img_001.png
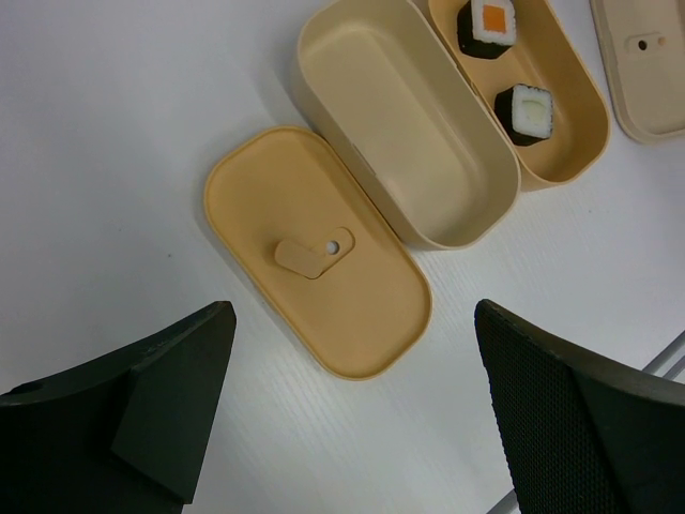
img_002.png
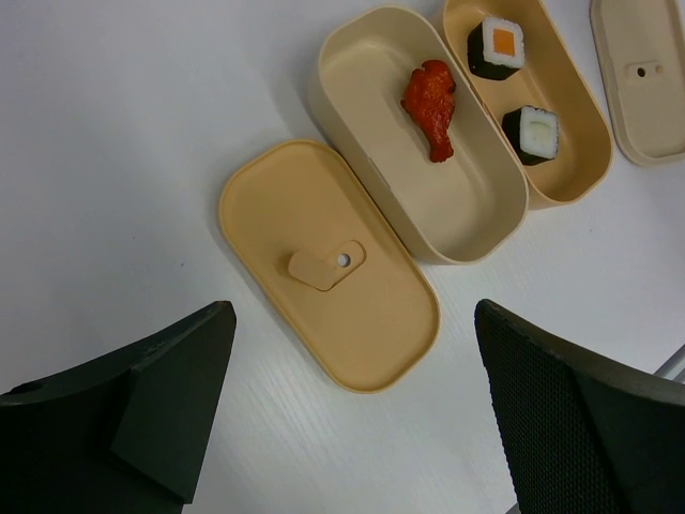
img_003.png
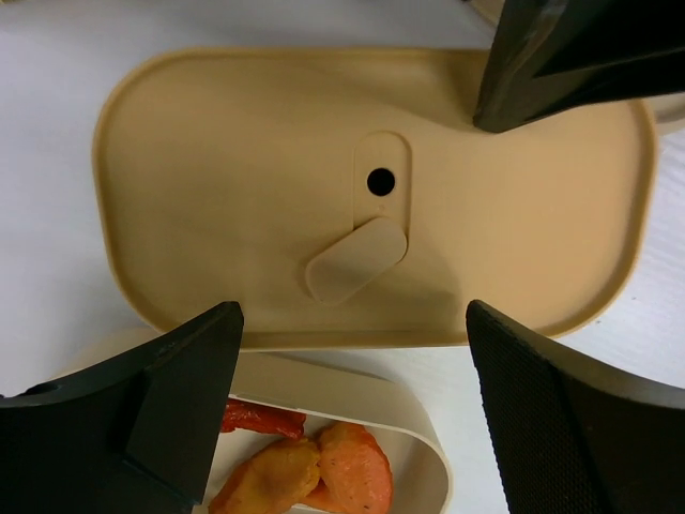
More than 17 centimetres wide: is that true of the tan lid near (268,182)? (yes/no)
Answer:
no
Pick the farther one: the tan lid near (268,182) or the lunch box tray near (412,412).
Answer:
the lunch box tray
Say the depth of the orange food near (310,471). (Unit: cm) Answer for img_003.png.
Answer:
20.1 centimetres
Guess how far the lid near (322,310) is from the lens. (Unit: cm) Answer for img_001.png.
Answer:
29.7 centimetres
